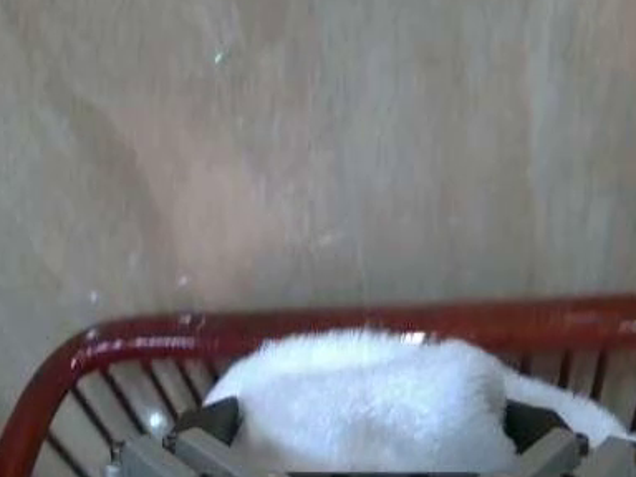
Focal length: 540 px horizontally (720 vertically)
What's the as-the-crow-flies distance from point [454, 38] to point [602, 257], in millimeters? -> 121 millimeters
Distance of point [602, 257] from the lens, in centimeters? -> 24.7 centimeters
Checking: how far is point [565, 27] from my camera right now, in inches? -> 7.2 inches
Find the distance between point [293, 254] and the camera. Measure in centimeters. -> 25.2 centimeters
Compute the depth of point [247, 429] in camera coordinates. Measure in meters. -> 0.194 meters
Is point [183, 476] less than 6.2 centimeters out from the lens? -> nope
